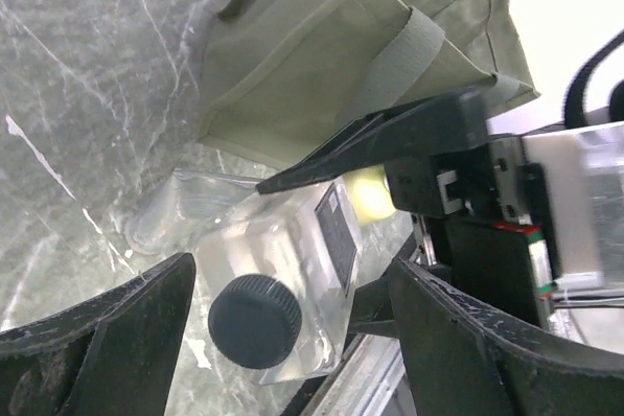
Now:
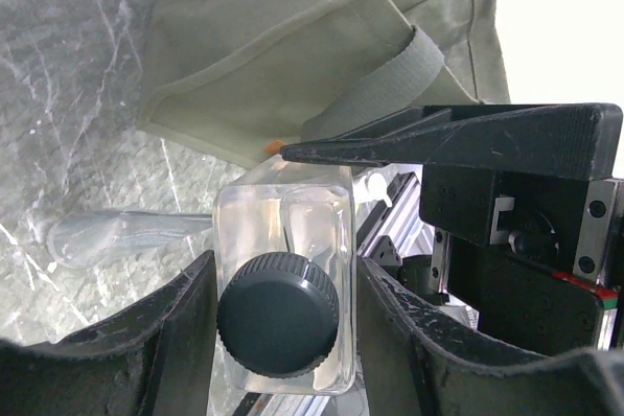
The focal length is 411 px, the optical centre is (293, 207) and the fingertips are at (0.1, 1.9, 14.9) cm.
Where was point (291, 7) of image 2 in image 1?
[307, 10]
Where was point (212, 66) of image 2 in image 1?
[249, 76]
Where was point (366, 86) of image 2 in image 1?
[378, 66]
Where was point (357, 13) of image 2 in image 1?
[360, 3]
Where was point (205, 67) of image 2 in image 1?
[243, 78]
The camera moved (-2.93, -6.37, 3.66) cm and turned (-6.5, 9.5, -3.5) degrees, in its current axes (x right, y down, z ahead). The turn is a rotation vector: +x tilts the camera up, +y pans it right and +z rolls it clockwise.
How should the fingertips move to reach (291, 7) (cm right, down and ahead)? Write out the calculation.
Same point in image 1: (307, 10)
Lens distortion: small
With the camera's turn undone = (307, 10) rotated by (6.5, -9.5, 3.5) degrees = (252, -53)
Shift in y = -53 − 7 = -60 px
Pixels from centre = -53 − 207 = -260 px
Depth = (focal length × move down − pixels from centre × move ahead) / shift = (411 × (-6.37) − (-260) × 3.66) / (-60) = (-2618.07 − (-951.6)) / (-60) = -1666.47 / (-60) = 27.8 cm
Right of the camera = (x − centre x) × depth / focal length = (291 − 293) × 27.8 / 411 = -0.1 cm
Down from the camera = (y − centre y) × depth / focal length = (7 − 207) × 27.8 / 411 = -13.5 cm
Offset = (right, down, depth) − fingertips = (-0.1, -13.5, 27.8) − (0.1, 1.9, 14.9) = (-0.2, -15.4, 12.9) cm
Would the fingertips close on that exact spot? no
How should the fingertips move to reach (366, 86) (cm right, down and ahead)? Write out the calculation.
Same point in image 1: (378, 66)
Lens distortion: small
With the camera's turn undone = (378, 66) rotated by (6.5, -9.5, 3.5) degrees = (321, 19)
Shift in y = 19 − 86 = -67 px
Pixels from centre = 19 − 207 = -188 px
Depth = (focal length × move down − pixels from centre × move ahead) / shift = (411 × (-6.37) − (-188) × 3.66) / (-67) = (-2618.07 − (-688.08)) / (-67) = -1929.99 / (-67) = 28.8 cm
Right of the camera = (x − centre x) × depth / focal length = (366 − 293) × 28.8 / 411 = 5.1 cm
Down from the camera = (y − centre y) × depth / focal length = (86 − 207) × 28.8 / 411 = -8.5 cm
Offset = (right, down, depth) − fingertips = (5.1, -8.5, 28.8) − (0.1, 1.9, 14.9) = (5.0, -10.4, 13.9) cm
Would the fingertips close on that exact spot? no
